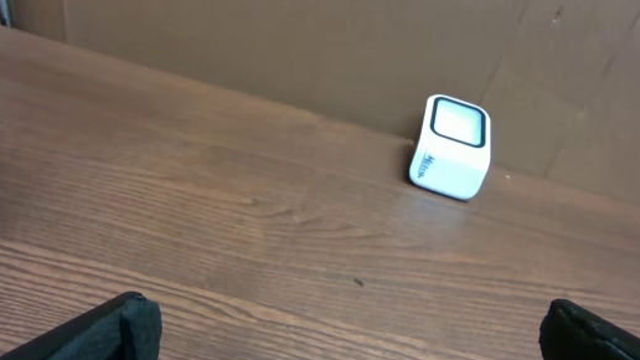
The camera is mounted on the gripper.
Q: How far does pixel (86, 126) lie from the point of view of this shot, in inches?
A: About 17.5 in.
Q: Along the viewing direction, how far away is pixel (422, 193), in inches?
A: About 19.2 in.
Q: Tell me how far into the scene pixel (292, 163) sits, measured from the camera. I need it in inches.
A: About 18.9 in.
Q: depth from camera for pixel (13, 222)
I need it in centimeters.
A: About 31.2 cm.
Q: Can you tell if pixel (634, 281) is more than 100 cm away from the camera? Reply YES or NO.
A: NO.
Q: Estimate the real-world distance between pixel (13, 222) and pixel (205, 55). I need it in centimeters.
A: About 39.1 cm.
